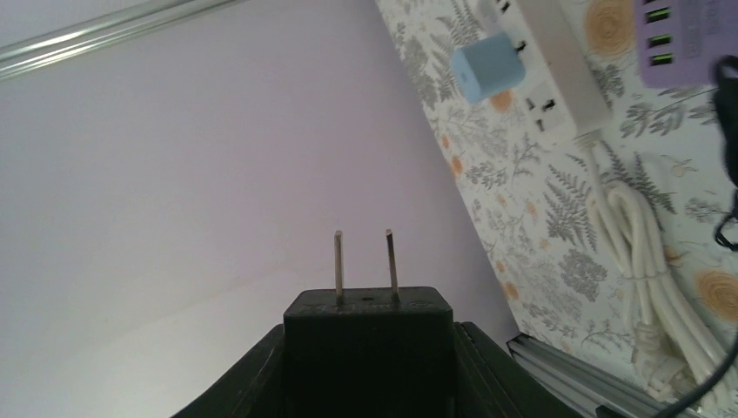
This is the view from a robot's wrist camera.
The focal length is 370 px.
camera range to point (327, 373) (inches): 3
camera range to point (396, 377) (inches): 3
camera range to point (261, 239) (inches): 23
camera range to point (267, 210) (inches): 24
